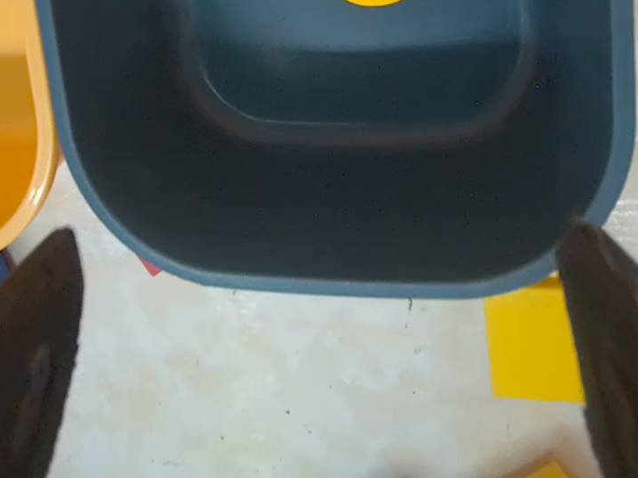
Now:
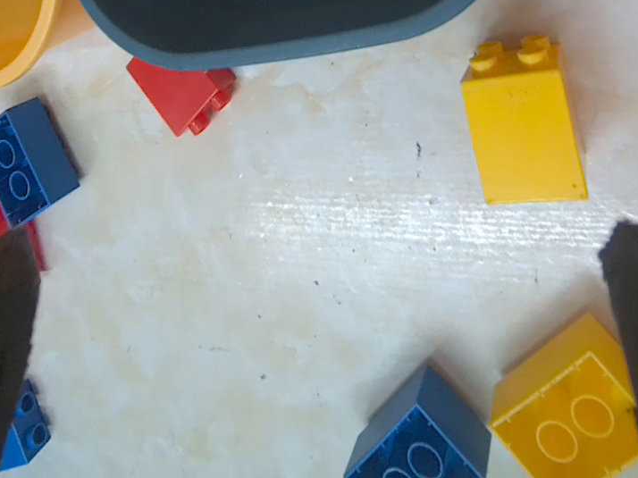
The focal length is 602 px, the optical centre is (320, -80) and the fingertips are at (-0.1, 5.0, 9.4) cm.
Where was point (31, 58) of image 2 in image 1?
[9, 238]
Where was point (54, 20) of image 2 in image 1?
[40, 205]
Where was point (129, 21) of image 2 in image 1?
[127, 208]
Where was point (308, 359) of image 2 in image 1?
[271, 477]
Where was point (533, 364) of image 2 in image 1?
out of view
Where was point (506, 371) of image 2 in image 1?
out of view
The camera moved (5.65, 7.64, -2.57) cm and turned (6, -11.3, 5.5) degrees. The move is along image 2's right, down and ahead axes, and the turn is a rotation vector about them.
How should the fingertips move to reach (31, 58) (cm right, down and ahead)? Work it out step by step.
Match in image 1: (9, 238)
Lens distortion: small
Corrected for the turn = (9, 238) rotated by (-6, 11.3, -5.5) degrees = (166, 319)
Shift in y = 319 − 58 = 261 px
Pixels from centre = 319 − (-80) = 399 px
Depth = (focal length × move down − pixels from centre × move ahead) ÷ shift = (602 × 7.64 − 399 × (-2.57)) ÷ 261 = (4599.28 − (-1025.43)) ÷ 261 = 5624.71 ÷ 261 = 21.6 cm
Right of the camera ≈ -10.4 cm
Down from the camera ≈ 4.6 cm
Offset = (right, down, depth) − fingertips = (-10.4, 4.6, 21.6) − (-0.1, 5.0, 9.4) = (-10.3, -0.4, 12.2) cm
Would closing now pinch that exact spot? no
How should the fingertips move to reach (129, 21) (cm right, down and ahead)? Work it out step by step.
Match in image 1: (127, 208)
Lens distortion: small
Corrected for the turn = (127, 208) rotated by (-6, 11.3, -5.5) degrees = (276, 289)
Shift in y = 289 − 21 = 268 px
Pixels from centre = 289 − (-80) = 369 px
Depth = (focal length × move down − pixels from centre × move ahead) ÷ shift = (602 × 7.64 − 369 × (-2.57)) ÷ 268 = (4599.28 − (-948.33)) ÷ 268 = 5547.61 ÷ 268 = 20.7 cm
Right of the camera ≈ -6.6 cm
Down from the camera ≈ 3.3 cm
Offset = (right, down, depth) − fingertips = (-6.6, 3.3, 20.7) − (-0.1, 5.0, 9.4) = (-6.5, -1.7, 11.3) cm
Would closing now pinch that exact spot? no
